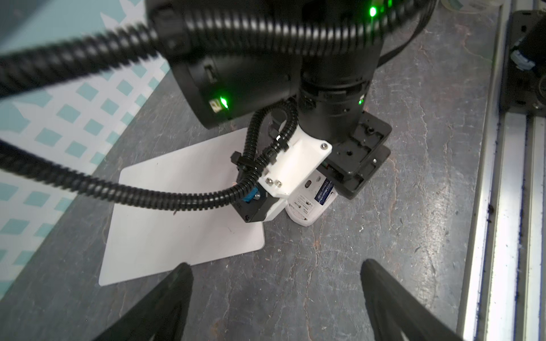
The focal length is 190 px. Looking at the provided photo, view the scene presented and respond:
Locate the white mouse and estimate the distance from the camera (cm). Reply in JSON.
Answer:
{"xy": [306, 207], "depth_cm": 28.5}

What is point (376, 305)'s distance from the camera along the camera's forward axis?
82 millimetres

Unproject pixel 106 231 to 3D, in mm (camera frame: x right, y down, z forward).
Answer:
(-343, 126, 385)

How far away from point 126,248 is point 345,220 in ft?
1.277

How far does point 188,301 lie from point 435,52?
483mm

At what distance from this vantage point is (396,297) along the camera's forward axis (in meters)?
0.069

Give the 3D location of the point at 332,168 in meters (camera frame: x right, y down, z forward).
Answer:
(0.052, 0.003, 0.175)

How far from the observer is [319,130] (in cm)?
15.6

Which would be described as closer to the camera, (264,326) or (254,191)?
(254,191)

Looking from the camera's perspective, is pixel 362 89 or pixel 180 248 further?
pixel 180 248

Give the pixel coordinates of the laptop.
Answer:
[177, 215]

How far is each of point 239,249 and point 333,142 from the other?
8.39 inches

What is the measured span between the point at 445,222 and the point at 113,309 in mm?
518

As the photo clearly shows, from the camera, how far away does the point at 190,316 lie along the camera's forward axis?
0.922ft

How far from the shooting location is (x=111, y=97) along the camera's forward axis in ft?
1.606

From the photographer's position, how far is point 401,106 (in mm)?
321

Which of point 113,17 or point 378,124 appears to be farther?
point 113,17

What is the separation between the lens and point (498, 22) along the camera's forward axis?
1.082 ft

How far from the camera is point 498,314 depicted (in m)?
0.201
